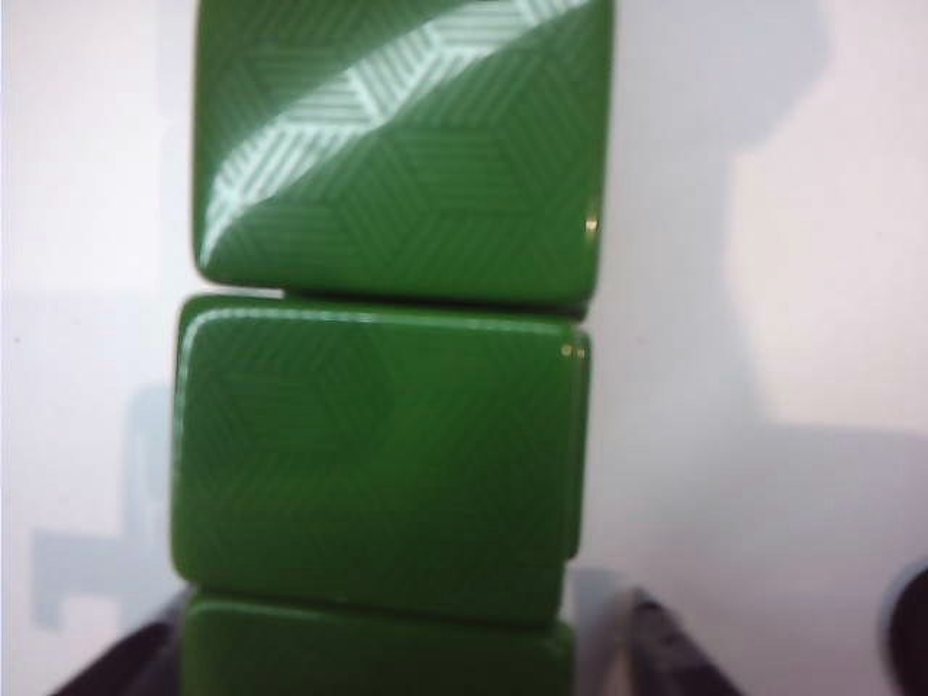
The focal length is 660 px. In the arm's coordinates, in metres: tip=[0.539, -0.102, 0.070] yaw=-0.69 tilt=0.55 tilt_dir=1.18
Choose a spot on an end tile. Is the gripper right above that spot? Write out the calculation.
End tile: at (379, 657)
Going straight down, the gripper lands at: (411, 613)
Gap right in the image ≈ 0.003 m
Gap up in the image ≈ 0.005 m, after correcting for the viewing angle (in raw pixels, the point is below the landing spot)
Image right, in the arm's axes = (cos(yaw), sin(yaw)) = (cos(-0.69), sin(-0.69)) = (0.771, -0.637)
Image up, in the arm's axes = (-sin(yaw), cos(yaw)) = (0.637, 0.771)
Move = gap right × image right + gap up × image up = 0.003 × (0.771, -0.637) + 0.005 × (0.637, 0.771) = (0.005, 0.002) m
Goal = tip + move = (0.539, -0.102) + (0.005, 0.002) = (0.544, -0.100) m
Distance to move = √(0.005² + 0.002²) = 0.005 m
Lined up (within 0.02 m)? 0.005 < 0.02, so yes
